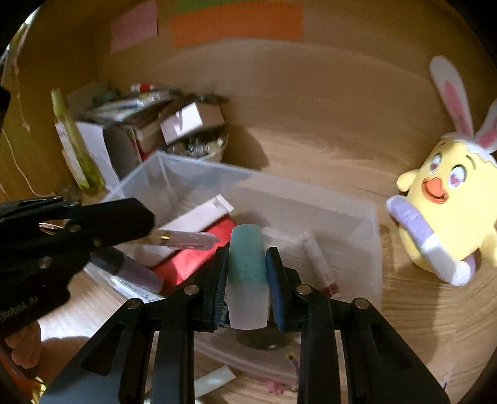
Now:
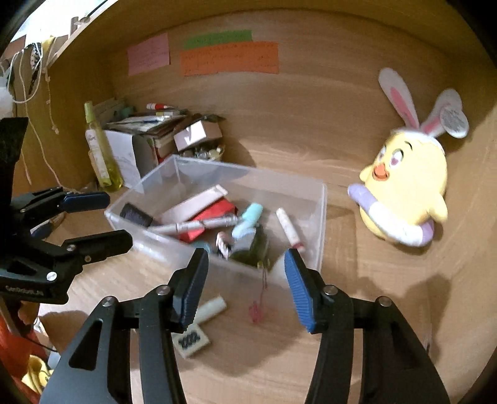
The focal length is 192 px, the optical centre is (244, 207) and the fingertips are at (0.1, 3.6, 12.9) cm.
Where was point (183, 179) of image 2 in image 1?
[173, 181]
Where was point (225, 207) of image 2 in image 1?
[231, 230]
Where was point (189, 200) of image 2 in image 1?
[182, 217]
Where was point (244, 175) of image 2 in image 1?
[255, 178]
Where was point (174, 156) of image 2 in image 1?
[159, 153]
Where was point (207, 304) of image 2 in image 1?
[208, 376]
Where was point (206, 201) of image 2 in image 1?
[204, 219]
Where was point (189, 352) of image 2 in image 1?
out of view
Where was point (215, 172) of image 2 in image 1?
[215, 174]
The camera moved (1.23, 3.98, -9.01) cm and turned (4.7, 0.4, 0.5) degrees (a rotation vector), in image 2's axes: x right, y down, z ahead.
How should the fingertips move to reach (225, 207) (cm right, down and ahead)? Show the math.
Match in image 1: (231, 230)
Lens distortion: small
With the camera's turn undone = (231, 230) rotated by (-4.7, -0.4, -0.5) degrees = (230, 246)
Disparity in y = 246 − 207 = 39 px
Pixels from centre = 246 − 207 = 39 px
Depth = (focal length × move down − pixels from centre × move ahead) ÷ disparity = (192 × 3.98 − 39 × (-9.01)) ÷ 39 = (764.16 − (-351.39)) ÷ 39 = 1115.55 ÷ 39 = 28.6 cm
Right of the camera = (x − centre x) × depth ÷ focal length = (225 − 244) × 28.6 ÷ 192 = -2.8 cm
Down from the camera = (y − centre y) × depth ÷ focal length = (207 − 207) × 28.6 ÷ 192 = 0.0 cm
From the fingertips = (right, down, depth) − fingertips = (-2.8, 0.0, 28.6) − (0.1, 3.6, 12.9) = (-2.9, -3.6, 15.7) cm
If I closed now, would that point be between the fingertips? no
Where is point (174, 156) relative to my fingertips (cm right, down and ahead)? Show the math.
Match in image 1: (159, 153)
Lens distortion: too large to triangulate
Estimated depth ≈ 31.2 cm
Right of the camera ≈ -12.2 cm
Down from the camera ≈ -8.8 cm
From the fingertips = (right, down, depth) − fingertips = (-12.2, -8.8, 31.2) − (0.1, 3.6, 12.9) = (-12.3, -12.4, 18.3) cm
If I closed now, would that point be between the fingertips? no
